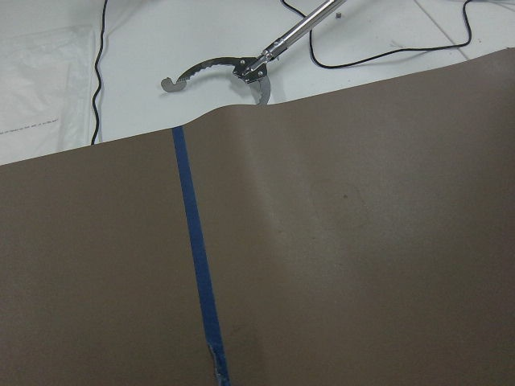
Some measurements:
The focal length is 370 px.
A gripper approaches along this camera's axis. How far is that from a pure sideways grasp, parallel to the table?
57 deg
